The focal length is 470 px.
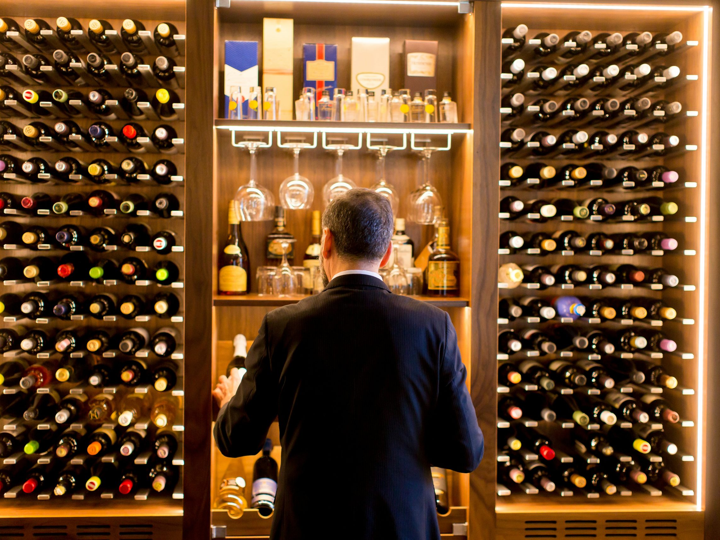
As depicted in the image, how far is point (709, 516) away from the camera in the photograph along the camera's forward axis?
7.18 ft

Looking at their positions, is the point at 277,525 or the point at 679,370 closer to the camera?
the point at 277,525

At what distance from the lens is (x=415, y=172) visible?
102 inches

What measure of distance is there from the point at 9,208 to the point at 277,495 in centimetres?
185

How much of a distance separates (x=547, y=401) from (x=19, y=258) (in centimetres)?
275

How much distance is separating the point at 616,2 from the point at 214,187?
2052 mm

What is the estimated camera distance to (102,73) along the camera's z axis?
2251mm

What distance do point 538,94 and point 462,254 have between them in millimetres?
961

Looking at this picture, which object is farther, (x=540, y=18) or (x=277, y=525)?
(x=540, y=18)

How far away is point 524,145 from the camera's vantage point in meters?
2.30

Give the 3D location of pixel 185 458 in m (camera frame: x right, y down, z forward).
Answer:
(-0.77, 0.83, 2.09)

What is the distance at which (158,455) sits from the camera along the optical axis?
2.19 metres

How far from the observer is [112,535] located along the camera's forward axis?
2.14 metres

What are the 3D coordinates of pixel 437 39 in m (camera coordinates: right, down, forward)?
(0.42, -1.25, 2.56)

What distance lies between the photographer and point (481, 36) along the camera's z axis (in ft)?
6.97

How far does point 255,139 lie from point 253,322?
0.95 meters

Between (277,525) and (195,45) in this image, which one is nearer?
(277,525)

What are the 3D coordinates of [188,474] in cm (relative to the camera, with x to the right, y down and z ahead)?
(-76, 90, 210)

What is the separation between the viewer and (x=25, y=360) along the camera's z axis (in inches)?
93.3

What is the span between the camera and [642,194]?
8.41 ft

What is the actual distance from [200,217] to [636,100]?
6.99ft
